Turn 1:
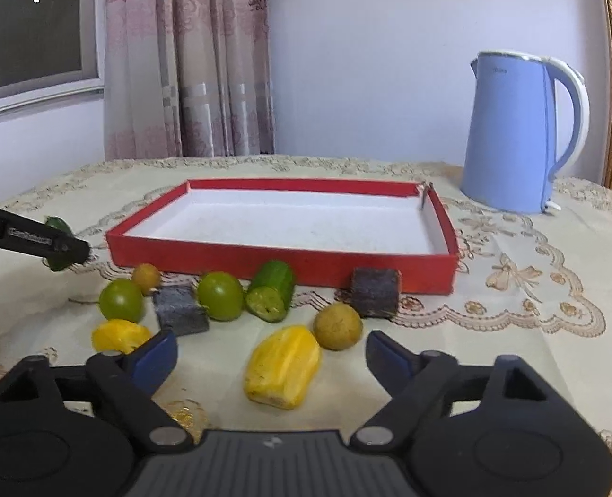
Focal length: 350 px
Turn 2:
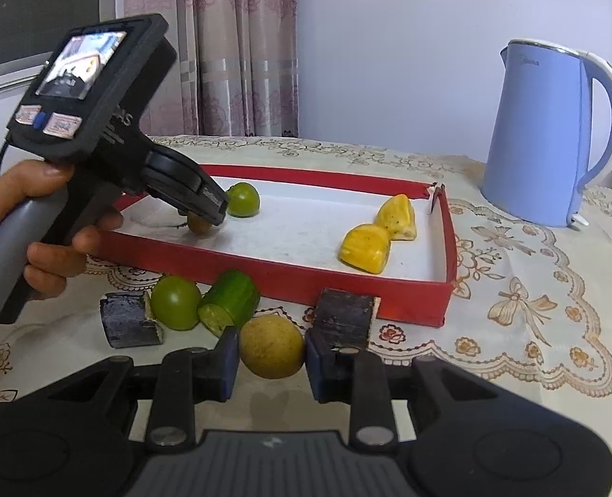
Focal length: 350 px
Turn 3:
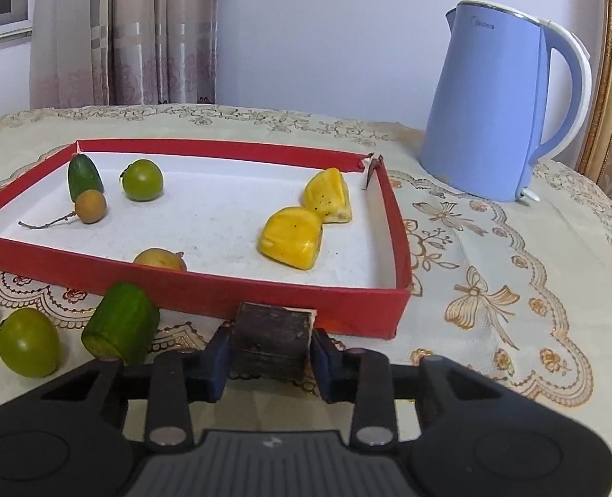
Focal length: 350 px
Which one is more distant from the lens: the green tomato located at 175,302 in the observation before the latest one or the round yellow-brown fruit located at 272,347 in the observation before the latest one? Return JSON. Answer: {"value": "green tomato"}
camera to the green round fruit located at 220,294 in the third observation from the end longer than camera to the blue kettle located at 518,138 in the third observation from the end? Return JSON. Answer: {"value": false}
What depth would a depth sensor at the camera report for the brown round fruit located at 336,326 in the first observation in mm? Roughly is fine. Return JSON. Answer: {"value_mm": 208}
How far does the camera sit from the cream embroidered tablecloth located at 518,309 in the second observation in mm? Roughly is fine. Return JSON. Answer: {"value_mm": 235}
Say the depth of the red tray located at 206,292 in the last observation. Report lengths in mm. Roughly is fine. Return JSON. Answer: {"value_mm": 171}
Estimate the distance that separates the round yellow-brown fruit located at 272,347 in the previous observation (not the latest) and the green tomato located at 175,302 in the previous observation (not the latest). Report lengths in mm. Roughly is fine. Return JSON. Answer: {"value_mm": 105}
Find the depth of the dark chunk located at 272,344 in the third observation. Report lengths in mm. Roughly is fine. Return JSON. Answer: {"value_mm": 143}
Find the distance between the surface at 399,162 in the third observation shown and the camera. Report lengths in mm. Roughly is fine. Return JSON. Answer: {"value_mm": 434}
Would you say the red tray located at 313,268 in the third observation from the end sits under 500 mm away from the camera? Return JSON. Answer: {"value": true}
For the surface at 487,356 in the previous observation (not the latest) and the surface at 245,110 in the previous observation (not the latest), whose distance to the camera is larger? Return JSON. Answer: {"value": "surface at 245,110 in the previous observation (not the latest)"}
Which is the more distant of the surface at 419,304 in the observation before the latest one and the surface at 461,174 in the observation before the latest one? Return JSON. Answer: {"value": "surface at 461,174 in the observation before the latest one"}
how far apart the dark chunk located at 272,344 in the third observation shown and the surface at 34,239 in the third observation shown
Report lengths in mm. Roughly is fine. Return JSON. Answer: {"value_mm": 219}
